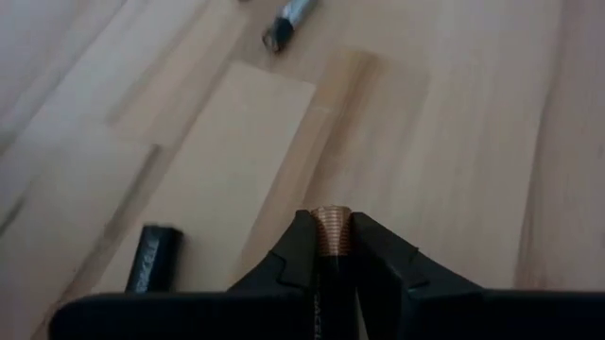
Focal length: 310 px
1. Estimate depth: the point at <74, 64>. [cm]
14.6
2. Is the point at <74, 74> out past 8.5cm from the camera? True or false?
True.
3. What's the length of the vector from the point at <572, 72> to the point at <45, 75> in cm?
24.3
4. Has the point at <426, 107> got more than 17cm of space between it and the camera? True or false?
False.
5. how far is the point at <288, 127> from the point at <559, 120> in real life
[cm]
11.4
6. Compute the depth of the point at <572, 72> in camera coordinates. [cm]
13.5
